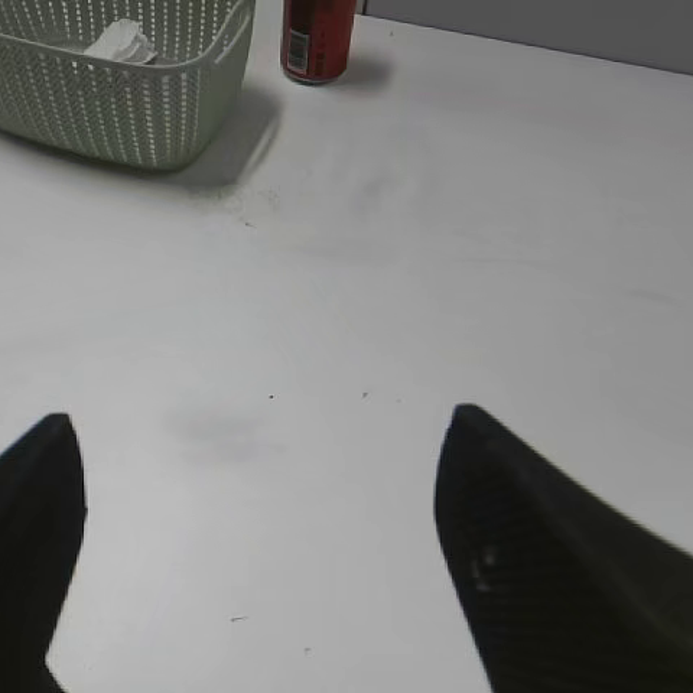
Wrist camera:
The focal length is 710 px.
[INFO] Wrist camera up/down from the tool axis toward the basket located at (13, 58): up
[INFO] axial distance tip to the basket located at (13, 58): 353 millimetres
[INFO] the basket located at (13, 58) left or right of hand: left
